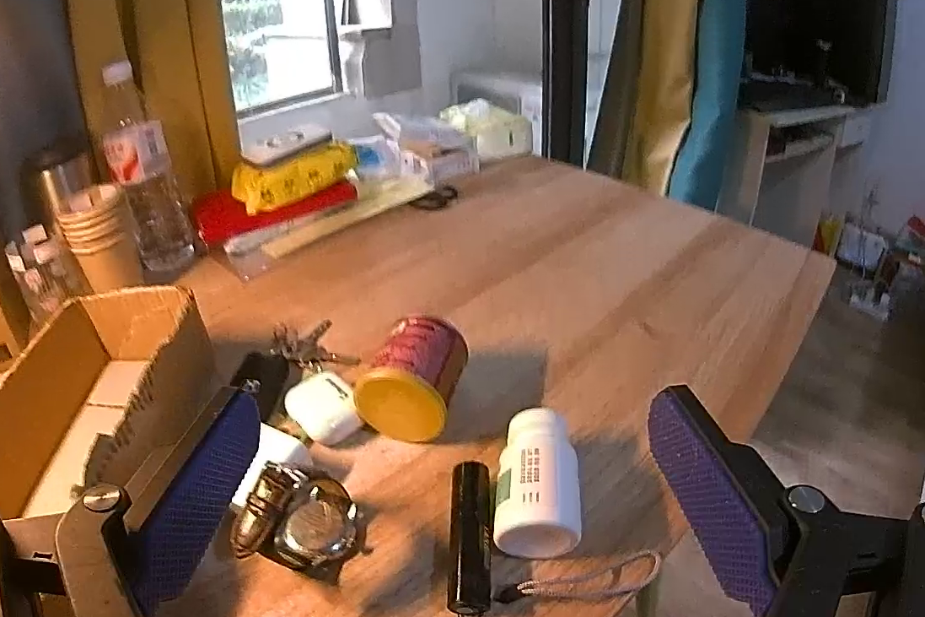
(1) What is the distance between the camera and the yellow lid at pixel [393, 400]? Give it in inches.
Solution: approx. 11.4 inches
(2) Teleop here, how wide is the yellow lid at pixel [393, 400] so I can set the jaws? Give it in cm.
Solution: approx. 5.6 centimetres
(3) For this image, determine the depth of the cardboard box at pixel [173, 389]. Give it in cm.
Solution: approx. 28.8 centimetres
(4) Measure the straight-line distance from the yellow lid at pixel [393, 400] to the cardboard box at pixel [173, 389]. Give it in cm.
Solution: approx. 14.4 centimetres
